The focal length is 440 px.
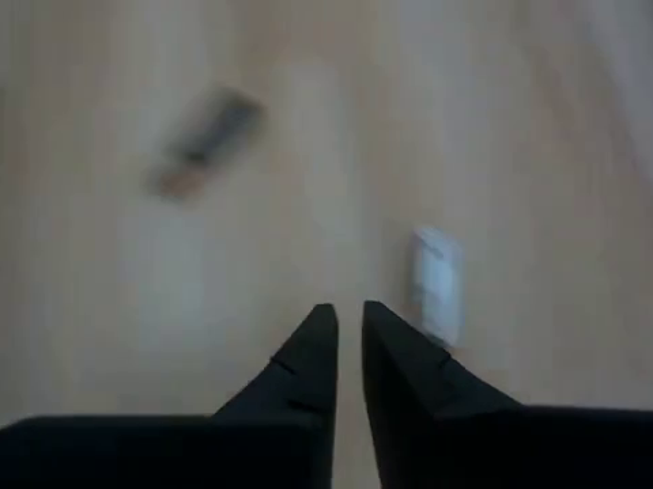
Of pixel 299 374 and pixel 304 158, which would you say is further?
pixel 304 158

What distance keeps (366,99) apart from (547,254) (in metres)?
0.077

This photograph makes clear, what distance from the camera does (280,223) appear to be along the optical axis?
0.144 metres

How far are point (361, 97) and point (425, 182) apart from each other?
37 mm

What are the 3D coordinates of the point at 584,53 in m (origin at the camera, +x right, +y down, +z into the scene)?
(0.088, -0.065, 0.158)

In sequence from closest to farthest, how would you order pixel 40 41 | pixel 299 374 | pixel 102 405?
pixel 299 374, pixel 102 405, pixel 40 41

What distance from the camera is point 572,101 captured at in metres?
0.154

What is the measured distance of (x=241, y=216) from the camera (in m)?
0.144

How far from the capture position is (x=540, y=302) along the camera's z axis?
14.1 centimetres

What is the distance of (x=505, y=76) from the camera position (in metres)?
0.155

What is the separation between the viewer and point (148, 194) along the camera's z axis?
145 mm

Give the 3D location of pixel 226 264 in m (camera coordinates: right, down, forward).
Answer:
(-0.032, 0.006, 0.141)

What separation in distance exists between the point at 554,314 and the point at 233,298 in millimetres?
99

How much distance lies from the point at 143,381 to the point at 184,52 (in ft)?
0.373

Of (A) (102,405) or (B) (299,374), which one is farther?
(A) (102,405)

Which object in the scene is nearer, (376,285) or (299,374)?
(299,374)

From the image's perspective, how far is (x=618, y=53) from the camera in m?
0.158

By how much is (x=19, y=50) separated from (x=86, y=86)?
31 mm

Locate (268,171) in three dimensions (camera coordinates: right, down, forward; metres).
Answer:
(-0.020, -0.024, 0.147)

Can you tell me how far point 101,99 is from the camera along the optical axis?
0.151 meters

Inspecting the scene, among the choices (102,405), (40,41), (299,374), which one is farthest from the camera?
(40,41)

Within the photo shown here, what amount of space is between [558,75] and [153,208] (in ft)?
0.473

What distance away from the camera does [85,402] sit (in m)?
0.131
